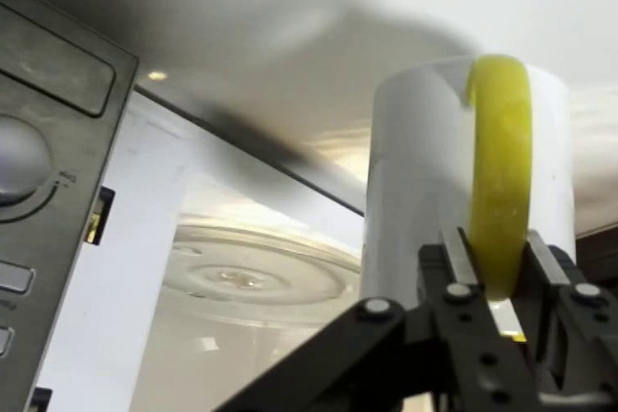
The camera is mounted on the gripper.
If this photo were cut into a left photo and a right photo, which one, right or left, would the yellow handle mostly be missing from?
left

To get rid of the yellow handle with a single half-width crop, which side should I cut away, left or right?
right

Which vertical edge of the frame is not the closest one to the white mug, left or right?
left

